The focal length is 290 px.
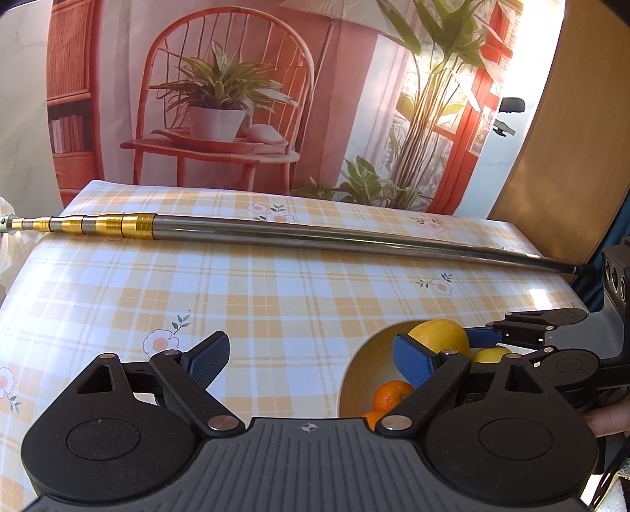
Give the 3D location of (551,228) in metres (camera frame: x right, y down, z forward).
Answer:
(0.616, -0.097, 0.557)

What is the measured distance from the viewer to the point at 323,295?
297 mm

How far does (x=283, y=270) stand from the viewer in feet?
1.028

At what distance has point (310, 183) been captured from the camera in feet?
2.485

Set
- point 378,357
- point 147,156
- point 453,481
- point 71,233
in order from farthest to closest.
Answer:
point 147,156
point 71,233
point 378,357
point 453,481

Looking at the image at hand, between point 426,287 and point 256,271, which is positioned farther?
point 426,287

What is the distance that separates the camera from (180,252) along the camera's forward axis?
30.1 centimetres

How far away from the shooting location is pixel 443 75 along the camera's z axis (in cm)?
55.4

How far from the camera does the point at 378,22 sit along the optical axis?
1.554ft

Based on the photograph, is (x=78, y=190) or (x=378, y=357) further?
(x=78, y=190)

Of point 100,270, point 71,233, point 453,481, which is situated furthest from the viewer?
point 71,233

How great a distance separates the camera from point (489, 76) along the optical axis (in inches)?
21.48

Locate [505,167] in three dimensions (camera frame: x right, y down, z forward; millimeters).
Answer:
(844, -426, 1015)

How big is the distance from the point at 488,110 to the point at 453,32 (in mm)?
239

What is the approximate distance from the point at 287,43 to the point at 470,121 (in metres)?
0.507

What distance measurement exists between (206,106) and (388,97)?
430 mm

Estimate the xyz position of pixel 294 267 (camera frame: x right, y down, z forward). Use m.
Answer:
(-0.016, 0.001, 0.320)

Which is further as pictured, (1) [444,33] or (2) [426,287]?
(1) [444,33]

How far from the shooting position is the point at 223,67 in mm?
524

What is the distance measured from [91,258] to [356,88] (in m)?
0.628

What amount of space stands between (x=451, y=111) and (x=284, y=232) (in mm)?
609

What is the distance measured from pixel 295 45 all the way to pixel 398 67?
0.243 meters

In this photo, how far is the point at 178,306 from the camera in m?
0.248
